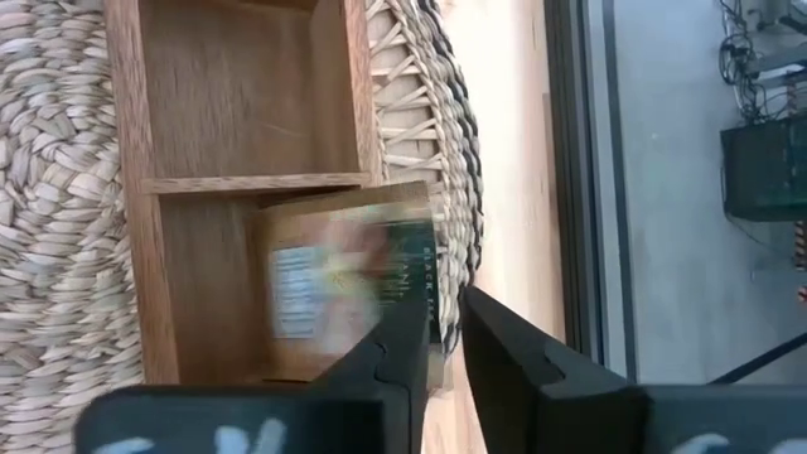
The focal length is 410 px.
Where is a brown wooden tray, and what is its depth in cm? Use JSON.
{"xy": [242, 75], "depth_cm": 16.3}
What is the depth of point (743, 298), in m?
2.151
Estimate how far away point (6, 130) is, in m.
0.135
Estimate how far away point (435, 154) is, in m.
0.222
